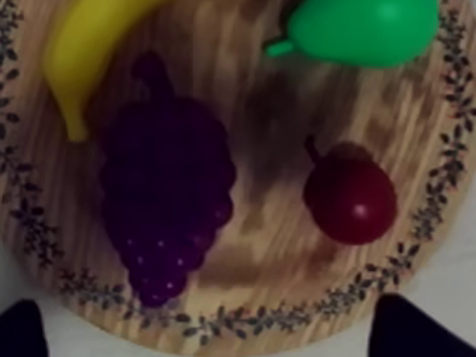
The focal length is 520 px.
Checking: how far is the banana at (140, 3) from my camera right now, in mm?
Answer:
The depth is 223 millimeters.
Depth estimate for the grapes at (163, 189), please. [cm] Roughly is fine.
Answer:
The depth is 23 centimeters.
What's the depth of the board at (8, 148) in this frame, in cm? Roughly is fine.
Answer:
Its depth is about 25 centimeters.
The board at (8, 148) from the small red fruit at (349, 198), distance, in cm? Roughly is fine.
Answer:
roughly 18 centimeters
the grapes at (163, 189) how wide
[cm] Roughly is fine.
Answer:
My estimate is 6 centimeters.
